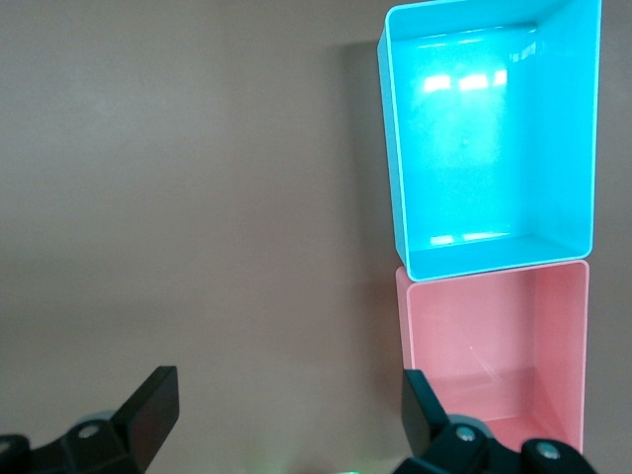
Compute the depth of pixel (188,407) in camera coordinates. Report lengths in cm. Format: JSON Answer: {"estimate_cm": 61.6}
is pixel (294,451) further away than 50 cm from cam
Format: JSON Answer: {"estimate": true}
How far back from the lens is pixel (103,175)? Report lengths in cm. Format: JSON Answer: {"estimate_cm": 52.9}
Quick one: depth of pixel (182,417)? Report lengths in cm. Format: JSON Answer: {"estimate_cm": 62.0}
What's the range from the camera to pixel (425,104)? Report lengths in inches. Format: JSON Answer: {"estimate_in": 20.8}
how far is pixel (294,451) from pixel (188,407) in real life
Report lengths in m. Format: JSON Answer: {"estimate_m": 0.194}
